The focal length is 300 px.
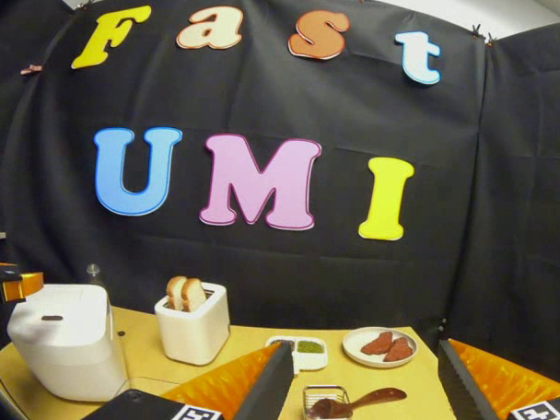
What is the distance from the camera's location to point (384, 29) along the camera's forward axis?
2.876 feet

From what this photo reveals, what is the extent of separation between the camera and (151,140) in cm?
87.3

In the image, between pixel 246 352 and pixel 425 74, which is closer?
pixel 246 352

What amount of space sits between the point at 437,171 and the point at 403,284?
0.484m

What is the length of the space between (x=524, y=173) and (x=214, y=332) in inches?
42.61

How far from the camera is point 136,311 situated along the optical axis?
2.828ft

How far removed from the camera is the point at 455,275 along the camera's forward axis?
3.210ft

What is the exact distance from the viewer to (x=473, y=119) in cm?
92.0

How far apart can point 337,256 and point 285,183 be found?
1.031 ft

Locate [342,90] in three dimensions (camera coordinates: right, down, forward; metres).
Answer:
(0.184, -0.452, 0.895)

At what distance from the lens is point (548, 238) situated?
596 millimetres

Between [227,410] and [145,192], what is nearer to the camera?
[227,410]

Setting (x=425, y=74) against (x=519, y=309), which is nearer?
(x=519, y=309)

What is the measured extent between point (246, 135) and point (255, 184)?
0.573 ft

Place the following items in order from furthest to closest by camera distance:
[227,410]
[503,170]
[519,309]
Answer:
[503,170] → [519,309] → [227,410]

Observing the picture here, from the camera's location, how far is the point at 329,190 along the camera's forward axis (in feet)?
3.012

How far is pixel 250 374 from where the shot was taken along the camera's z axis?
11.5 cm

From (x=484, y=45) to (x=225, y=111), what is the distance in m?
1.178

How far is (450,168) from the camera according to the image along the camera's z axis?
93.2cm

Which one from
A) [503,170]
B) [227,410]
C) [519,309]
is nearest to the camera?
[227,410]

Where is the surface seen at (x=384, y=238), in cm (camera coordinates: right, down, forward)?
(34.9, 10.9, 94.3)

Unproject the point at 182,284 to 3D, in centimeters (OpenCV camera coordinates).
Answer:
(-23.9, 19.0, 65.3)

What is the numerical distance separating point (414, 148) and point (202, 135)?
0.710m
